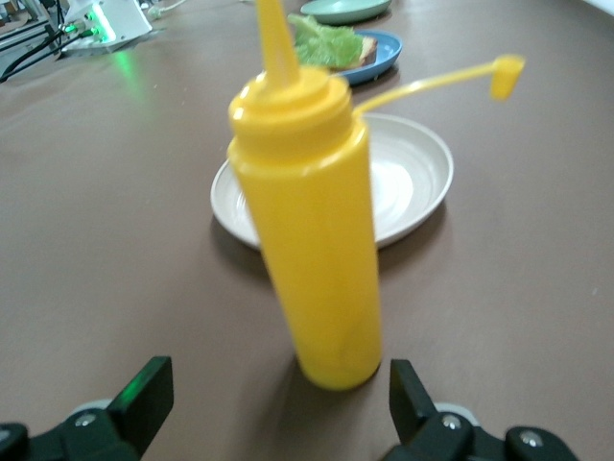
Query: Would someone who claims the plate at [413, 165] lies left of the image centre be mistaken?
Result: yes
Query: Which way should I slide the crop box to centre the plate at [413, 165], left or right?
Result: right
